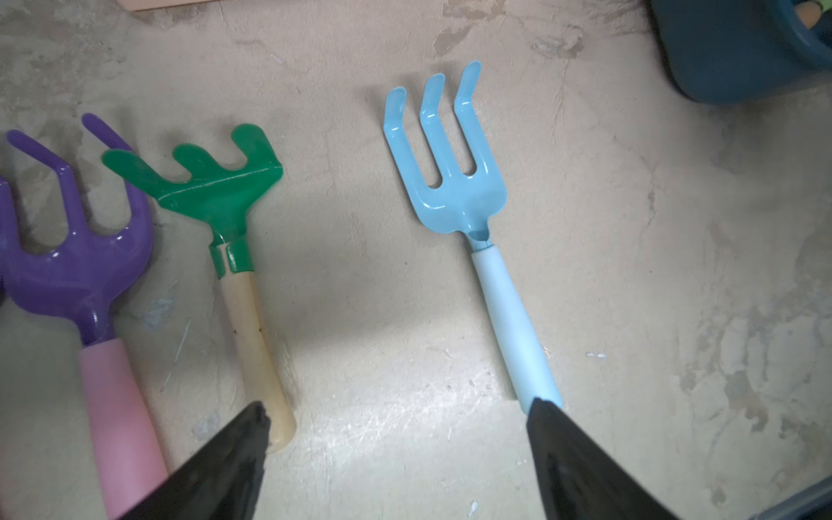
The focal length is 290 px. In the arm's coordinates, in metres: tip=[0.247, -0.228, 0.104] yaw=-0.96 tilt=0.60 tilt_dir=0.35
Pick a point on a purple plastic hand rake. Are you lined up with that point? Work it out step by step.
Purple plastic hand rake: pixel (67, 282)
Where the gripper would land, going straight down: (379, 354)
Error right in the image: about -0.164 m
Error up in the image: about 0.041 m
Image right, in the arm's axes = (cos(yaw), sin(yaw)) = (cos(-0.96), sin(-0.96)) = (0.574, -0.819)
Image up, in the arm's axes = (-sin(yaw), cos(yaw)) = (0.819, 0.574)
Move = error right * image right + error up * image up = -0.164 * (0.574, -0.819) + 0.041 * (0.819, 0.574) = (-0.061, 0.158) m
Goal = tip + move = (0.247, -0.228) + (-0.061, 0.158) = (0.186, -0.070) m
Distance to move = sqrt((-0.061)^2 + 0.158^2) = 0.169 m
Lined up (within 0.02 m)? 0.169 >= 0.02, so no
